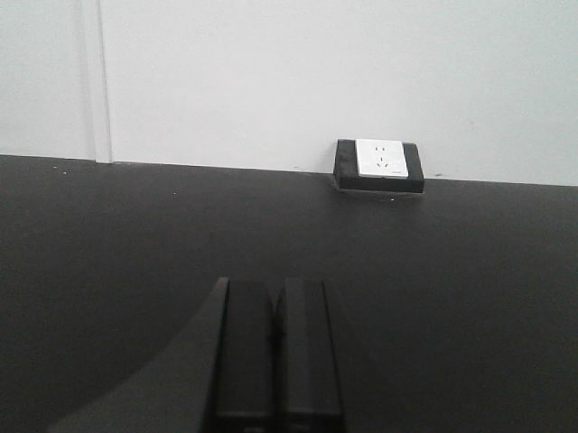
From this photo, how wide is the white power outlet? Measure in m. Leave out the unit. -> 0.084
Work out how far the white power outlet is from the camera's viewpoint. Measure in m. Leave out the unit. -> 0.777
